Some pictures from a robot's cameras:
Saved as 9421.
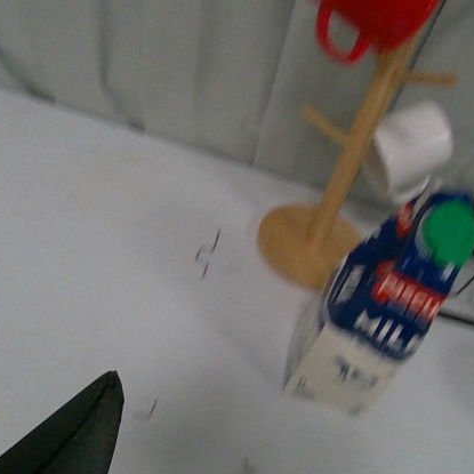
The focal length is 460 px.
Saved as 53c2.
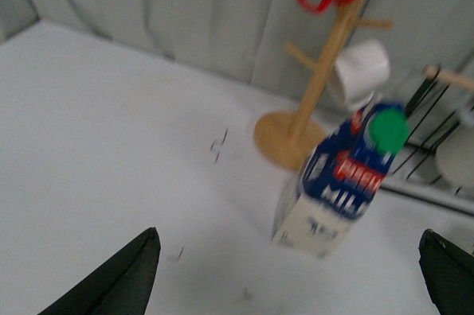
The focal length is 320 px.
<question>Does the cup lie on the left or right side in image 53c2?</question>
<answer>Right.</answer>
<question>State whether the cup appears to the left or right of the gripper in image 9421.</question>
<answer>Right.</answer>
